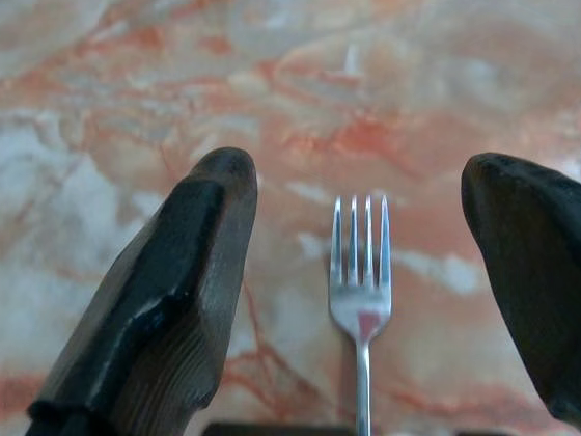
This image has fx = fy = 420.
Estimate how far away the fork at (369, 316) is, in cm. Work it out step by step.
Actual size ~ 1.9 cm
Edge pixels: (332, 316), (389, 316)
Apparent size = 389 - 332 = 57 px
Depth = focal length * actual size / apparent size = 420 * 1.9 / 57 = 14.0 cm
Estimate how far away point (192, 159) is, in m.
0.20
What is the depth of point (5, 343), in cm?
14.7
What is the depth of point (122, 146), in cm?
21.3
